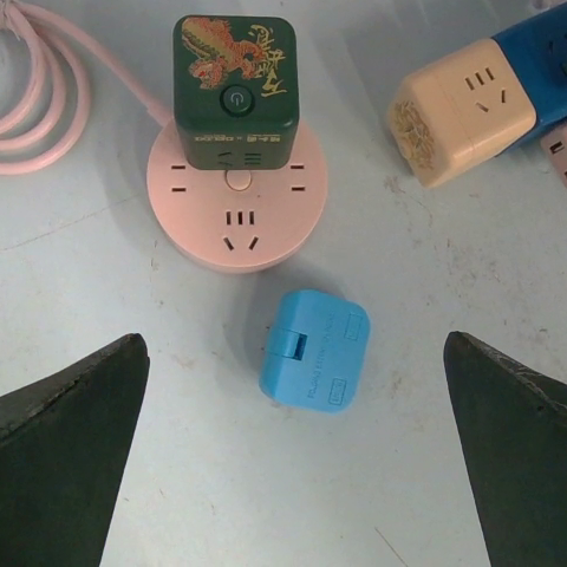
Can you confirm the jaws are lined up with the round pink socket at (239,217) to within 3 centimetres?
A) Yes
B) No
B)
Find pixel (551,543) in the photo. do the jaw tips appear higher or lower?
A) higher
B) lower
A)
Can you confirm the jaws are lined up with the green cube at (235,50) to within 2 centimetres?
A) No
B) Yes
A)
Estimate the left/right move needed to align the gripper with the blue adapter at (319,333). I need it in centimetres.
right 1.2 centimetres
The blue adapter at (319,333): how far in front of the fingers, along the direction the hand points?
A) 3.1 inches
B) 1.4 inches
A)
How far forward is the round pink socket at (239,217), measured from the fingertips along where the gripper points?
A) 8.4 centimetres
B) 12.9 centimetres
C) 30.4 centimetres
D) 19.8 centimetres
B)
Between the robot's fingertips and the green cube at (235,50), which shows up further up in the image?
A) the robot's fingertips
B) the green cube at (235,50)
B)
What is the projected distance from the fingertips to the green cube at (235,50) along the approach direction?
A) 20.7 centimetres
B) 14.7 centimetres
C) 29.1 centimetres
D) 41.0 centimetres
B)
